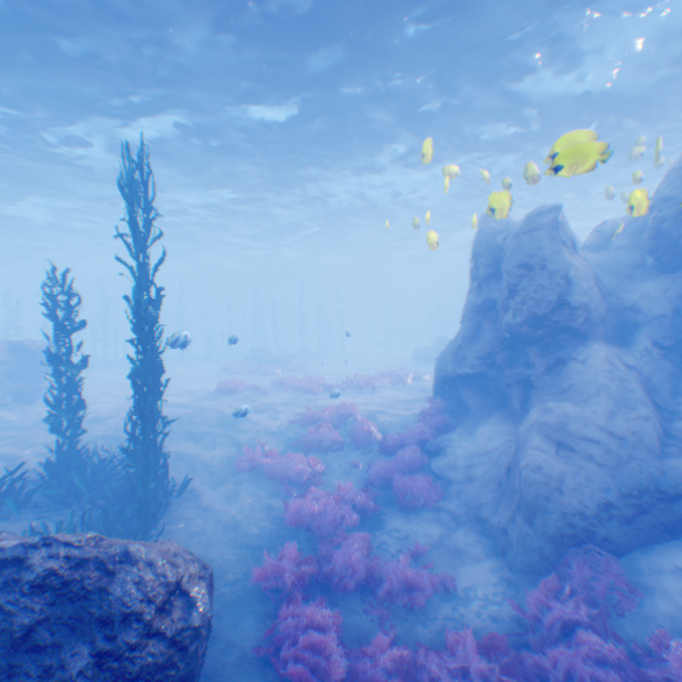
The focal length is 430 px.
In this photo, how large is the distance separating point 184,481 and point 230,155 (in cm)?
1783

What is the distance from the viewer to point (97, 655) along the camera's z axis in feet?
15.3

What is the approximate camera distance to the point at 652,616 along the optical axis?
304 inches

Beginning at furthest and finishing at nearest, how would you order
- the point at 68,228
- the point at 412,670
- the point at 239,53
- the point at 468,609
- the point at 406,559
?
1. the point at 68,228
2. the point at 239,53
3. the point at 406,559
4. the point at 468,609
5. the point at 412,670

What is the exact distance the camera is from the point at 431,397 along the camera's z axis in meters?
15.3

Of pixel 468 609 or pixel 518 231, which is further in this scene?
pixel 518 231

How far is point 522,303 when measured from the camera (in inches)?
445

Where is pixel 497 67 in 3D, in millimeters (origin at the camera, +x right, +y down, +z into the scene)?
(5784, -10165, 15893)

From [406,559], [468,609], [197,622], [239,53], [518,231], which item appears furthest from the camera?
[239,53]

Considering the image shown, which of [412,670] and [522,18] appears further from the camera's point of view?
[522,18]

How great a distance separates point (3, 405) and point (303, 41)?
20190 mm

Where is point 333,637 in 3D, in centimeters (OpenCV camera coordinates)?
(-13, 471, 713)

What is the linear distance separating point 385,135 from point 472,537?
60.7 feet

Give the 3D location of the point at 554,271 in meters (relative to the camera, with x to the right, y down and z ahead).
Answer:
(5.26, -1.75, 10.87)

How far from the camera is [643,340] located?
11.3 meters

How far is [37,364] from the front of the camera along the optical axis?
2163 centimetres

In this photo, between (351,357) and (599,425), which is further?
(351,357)

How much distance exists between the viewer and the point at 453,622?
8.39 meters

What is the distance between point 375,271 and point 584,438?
7145 centimetres

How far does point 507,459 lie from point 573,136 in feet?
23.2

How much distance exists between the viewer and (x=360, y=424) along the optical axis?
14.7m

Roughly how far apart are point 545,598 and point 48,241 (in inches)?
1994

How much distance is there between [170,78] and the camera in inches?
610
